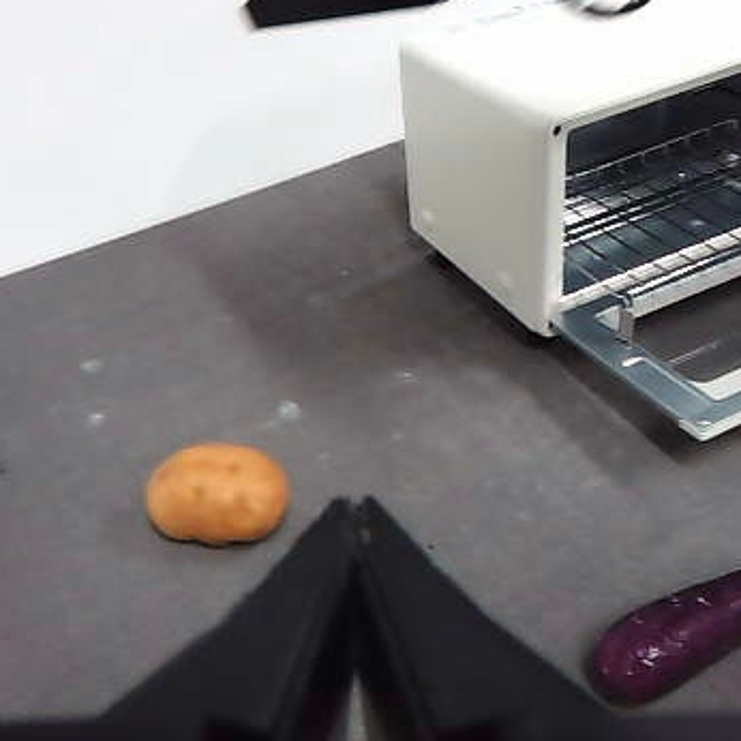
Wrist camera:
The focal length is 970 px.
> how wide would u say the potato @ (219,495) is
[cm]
6.6 centimetres
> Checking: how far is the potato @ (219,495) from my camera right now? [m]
0.598 metres
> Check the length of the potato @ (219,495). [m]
0.093 metres
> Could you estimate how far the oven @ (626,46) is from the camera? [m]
0.694 metres
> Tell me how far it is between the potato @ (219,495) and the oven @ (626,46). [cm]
42.3 centimetres
